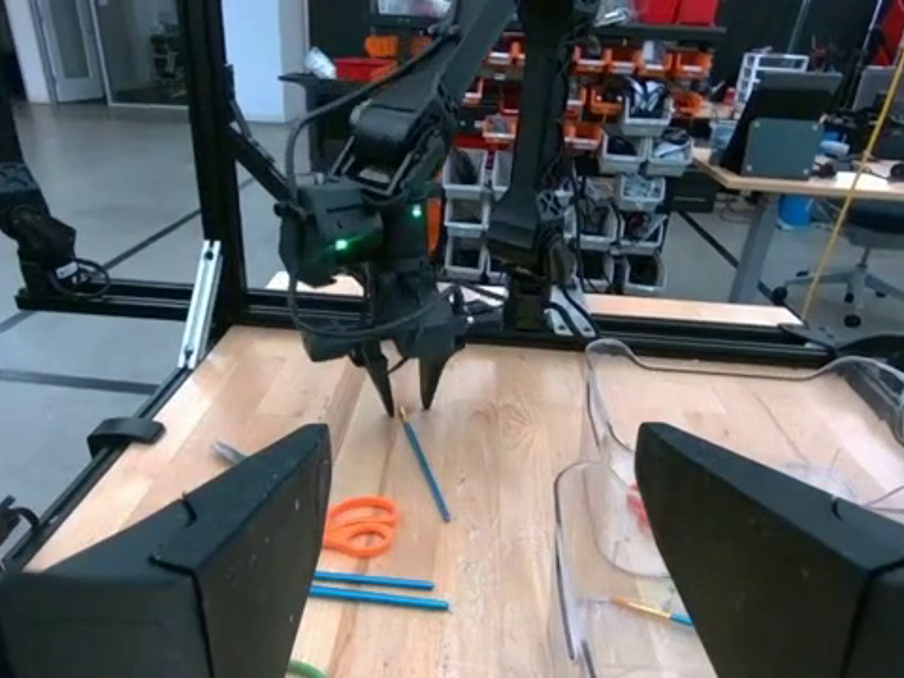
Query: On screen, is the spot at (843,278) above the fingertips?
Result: yes
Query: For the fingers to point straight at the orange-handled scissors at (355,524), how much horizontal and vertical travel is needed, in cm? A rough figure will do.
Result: left 6 and down 23
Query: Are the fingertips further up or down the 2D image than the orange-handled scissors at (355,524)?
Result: up
